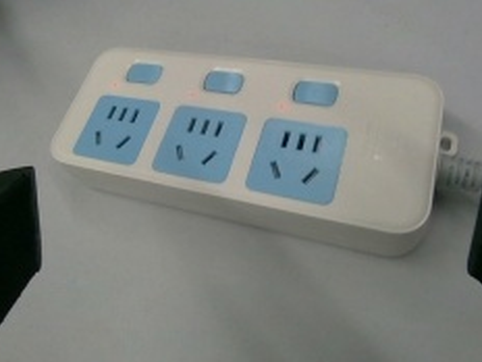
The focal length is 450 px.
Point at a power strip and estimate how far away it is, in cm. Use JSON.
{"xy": [254, 148], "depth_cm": 18.5}
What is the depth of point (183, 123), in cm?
20.0
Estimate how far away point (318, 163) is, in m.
0.174
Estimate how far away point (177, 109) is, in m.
0.206
